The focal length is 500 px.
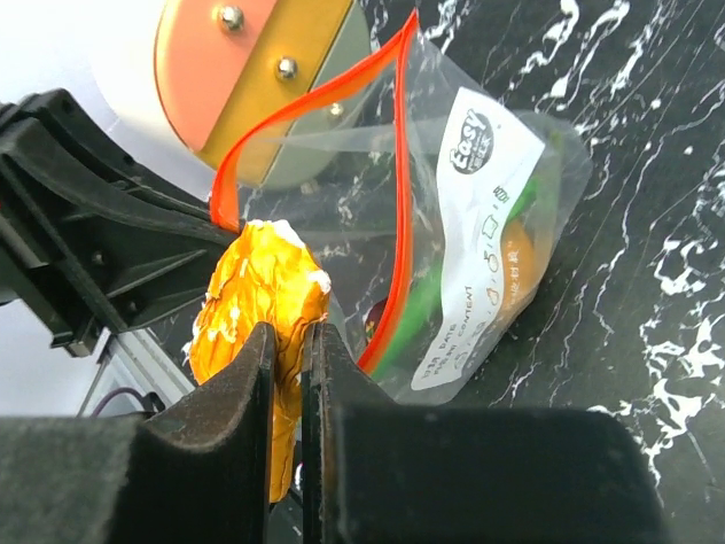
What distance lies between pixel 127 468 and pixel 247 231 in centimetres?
13.0

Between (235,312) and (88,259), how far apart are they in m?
0.084

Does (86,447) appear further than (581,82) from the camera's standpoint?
No

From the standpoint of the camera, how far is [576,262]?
402mm

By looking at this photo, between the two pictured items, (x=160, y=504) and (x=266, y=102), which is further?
(x=266, y=102)

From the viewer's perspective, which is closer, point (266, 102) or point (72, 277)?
point (72, 277)

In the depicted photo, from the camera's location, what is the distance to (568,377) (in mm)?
382

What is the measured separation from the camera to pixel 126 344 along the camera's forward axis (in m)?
0.726

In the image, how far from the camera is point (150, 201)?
0.688 feet

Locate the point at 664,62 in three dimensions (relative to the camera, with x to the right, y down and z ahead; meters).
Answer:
(0.237, -0.165, 0.409)

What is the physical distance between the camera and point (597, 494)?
1.26 inches

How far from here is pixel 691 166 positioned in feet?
1.237

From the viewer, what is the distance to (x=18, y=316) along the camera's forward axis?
0.629 metres

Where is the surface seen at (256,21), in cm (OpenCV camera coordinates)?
(-9.2, -21.6, 42.2)

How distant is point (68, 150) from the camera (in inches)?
7.67

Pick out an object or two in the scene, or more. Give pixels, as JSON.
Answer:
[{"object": "white label", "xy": [478, 225]}]

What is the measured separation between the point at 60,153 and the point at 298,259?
0.366ft

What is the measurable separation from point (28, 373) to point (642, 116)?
2.587 ft
